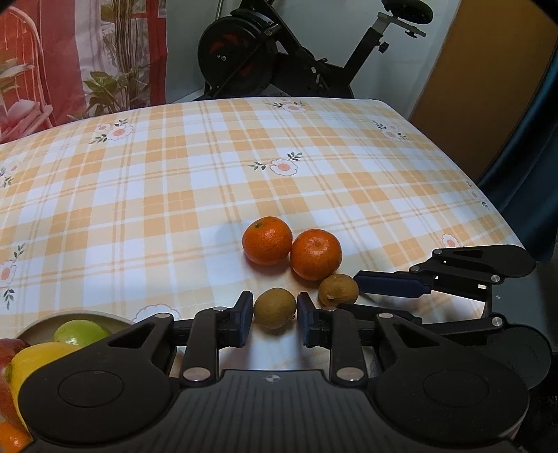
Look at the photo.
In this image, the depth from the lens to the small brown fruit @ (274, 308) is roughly 15.3 cm.
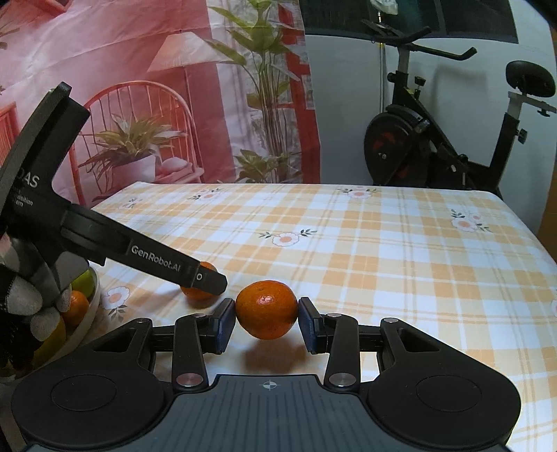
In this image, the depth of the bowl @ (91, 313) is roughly 20.4 cm.
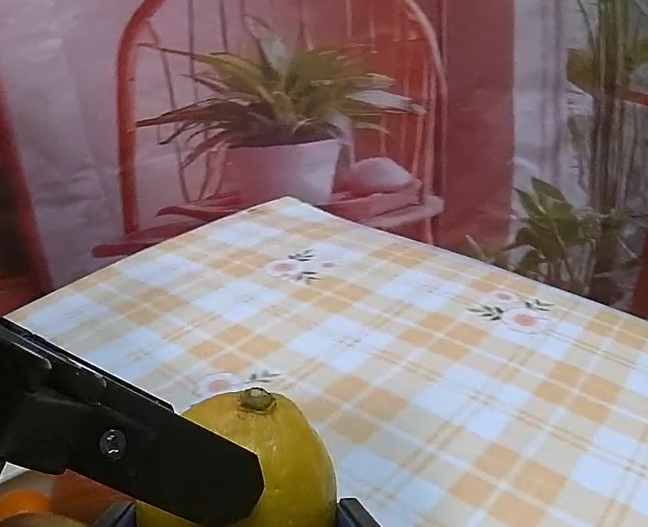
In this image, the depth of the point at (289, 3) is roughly 65.3 cm.
